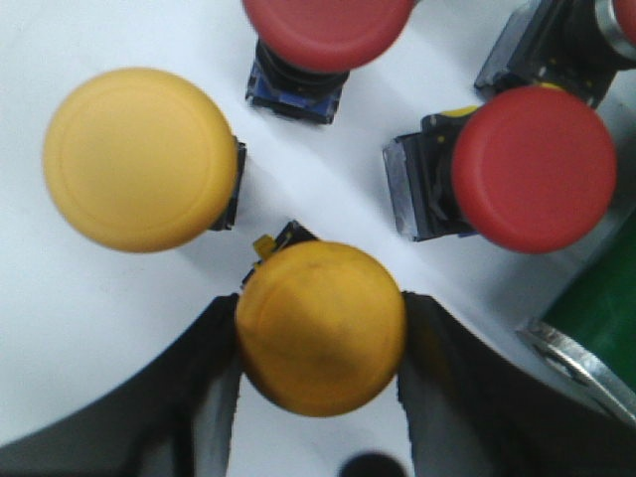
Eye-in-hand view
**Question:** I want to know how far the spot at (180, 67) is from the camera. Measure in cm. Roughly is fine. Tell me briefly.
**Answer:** From the viewpoint of this photo, the spot at (180, 67) is 17 centimetres away.

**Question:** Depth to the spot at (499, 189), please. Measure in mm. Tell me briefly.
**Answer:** Measured from the camera, the spot at (499, 189) is 109 millimetres away.

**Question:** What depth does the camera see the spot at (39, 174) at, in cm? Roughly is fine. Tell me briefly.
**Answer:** Measured from the camera, the spot at (39, 174) is 17 centimetres away.

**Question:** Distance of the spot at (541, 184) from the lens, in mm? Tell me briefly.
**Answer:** The depth of the spot at (541, 184) is 109 millimetres.

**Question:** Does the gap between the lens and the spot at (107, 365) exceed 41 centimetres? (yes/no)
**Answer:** No.

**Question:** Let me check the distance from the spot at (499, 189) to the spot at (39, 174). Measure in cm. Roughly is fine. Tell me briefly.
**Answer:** Straight-line distance, the spot at (499, 189) to the spot at (39, 174): 15 centimetres.

